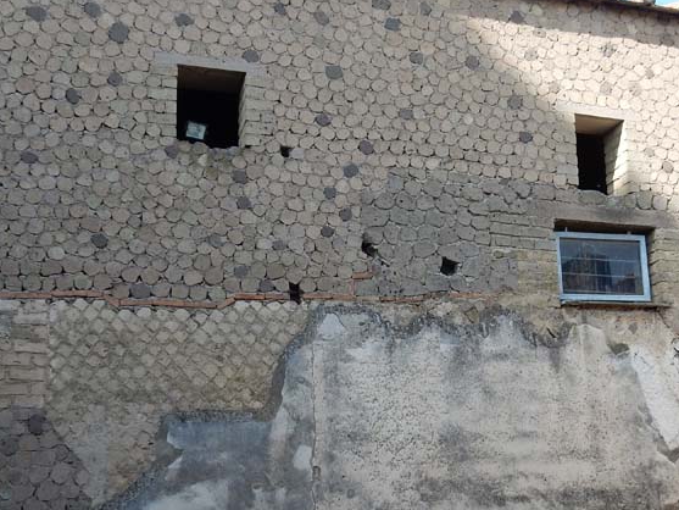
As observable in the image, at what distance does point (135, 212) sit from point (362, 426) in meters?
2.13

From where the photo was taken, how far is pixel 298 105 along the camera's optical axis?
21.2 feet

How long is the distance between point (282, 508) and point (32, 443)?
5.28ft

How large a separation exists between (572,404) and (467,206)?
5.65 ft

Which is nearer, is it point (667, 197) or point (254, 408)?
point (254, 408)

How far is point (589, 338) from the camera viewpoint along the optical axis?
6.47m

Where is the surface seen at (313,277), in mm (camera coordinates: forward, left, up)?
(6119, 176, -165)

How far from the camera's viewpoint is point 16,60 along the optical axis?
6.05 meters

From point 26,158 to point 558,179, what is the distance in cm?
397

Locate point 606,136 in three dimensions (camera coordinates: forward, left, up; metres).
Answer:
(7.47, -2.37, 1.06)

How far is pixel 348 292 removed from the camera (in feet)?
20.1

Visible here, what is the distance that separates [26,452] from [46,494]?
0.97 feet

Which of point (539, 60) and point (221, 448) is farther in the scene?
point (539, 60)

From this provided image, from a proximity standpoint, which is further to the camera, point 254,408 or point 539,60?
point 539,60

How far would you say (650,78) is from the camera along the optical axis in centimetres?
732

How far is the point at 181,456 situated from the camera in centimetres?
554

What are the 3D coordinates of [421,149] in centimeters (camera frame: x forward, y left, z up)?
(663, -64, 81)

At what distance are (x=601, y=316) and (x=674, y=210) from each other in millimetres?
1227

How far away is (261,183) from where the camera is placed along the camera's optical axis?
6.23 metres

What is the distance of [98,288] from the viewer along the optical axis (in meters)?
5.76

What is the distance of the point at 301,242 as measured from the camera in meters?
6.18
